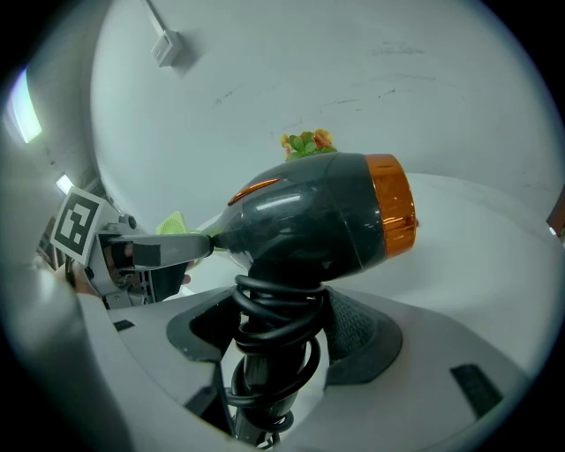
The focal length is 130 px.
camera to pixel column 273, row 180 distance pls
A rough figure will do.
approximately 94 millimetres

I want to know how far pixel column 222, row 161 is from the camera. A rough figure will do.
approximately 400 millimetres

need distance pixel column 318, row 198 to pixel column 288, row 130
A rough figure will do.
approximately 292 millimetres

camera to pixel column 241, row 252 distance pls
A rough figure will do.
approximately 104 millimetres

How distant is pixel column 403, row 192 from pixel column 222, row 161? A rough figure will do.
approximately 475 millimetres

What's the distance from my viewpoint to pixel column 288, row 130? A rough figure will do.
approximately 282 millimetres

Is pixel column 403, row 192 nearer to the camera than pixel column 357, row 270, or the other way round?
pixel column 403, row 192

